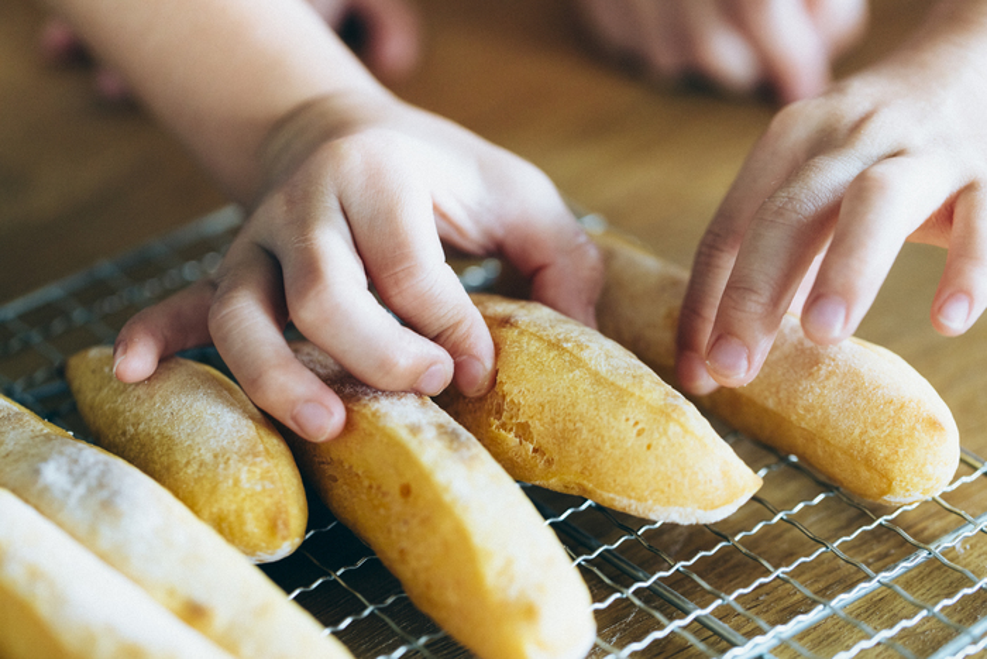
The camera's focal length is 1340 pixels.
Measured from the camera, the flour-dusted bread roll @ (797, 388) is 0.374 m away.
